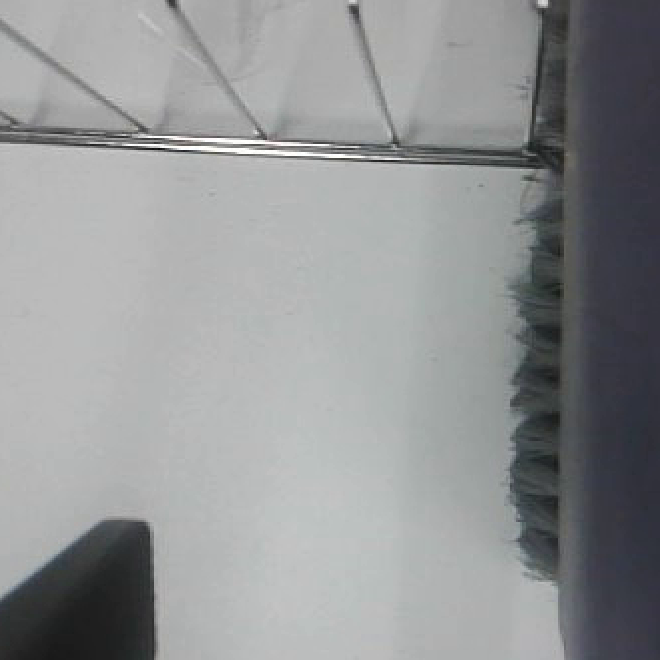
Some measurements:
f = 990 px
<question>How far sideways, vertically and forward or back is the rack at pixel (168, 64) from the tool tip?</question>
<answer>0.077 m left, then 0.037 m up, then 0.228 m forward.</answer>
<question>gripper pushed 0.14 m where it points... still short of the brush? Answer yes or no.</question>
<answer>No.</answer>
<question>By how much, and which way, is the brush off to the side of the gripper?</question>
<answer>0.045 m right.</answer>
